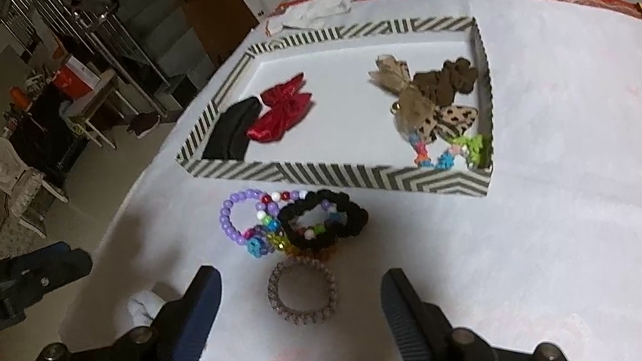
### How wide is the black scrunchie at pixel (357, 216), so I know how far to open the claw?
[a] 1.1 inches
[b] 2.5 inches
[c] 0.8 inches
[d] 1.7 inches
b

### the striped tray at pixel (331, 175) or the red bow at pixel (287, 104) nearer to camera
[a] the striped tray
[b] the red bow
a

### So how far away from us is the black scrunchie at pixel (357, 216) in this picture?
[a] 9.7 inches
[b] 15.0 inches
a

